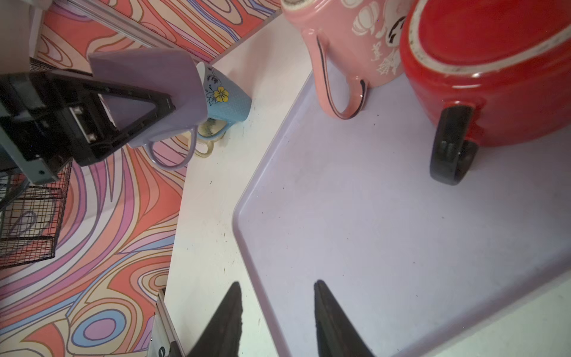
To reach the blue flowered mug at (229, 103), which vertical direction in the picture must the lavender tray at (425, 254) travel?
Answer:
up
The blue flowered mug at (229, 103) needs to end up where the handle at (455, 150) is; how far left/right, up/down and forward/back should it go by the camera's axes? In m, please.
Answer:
right 0.183, down 0.111 and back 0.248
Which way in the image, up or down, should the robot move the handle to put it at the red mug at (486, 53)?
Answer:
up
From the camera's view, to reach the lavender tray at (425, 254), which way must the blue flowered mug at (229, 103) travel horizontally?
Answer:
right
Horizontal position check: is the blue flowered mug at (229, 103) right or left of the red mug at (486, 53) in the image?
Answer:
left
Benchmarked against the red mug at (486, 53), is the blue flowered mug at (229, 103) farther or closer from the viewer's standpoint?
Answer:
farther
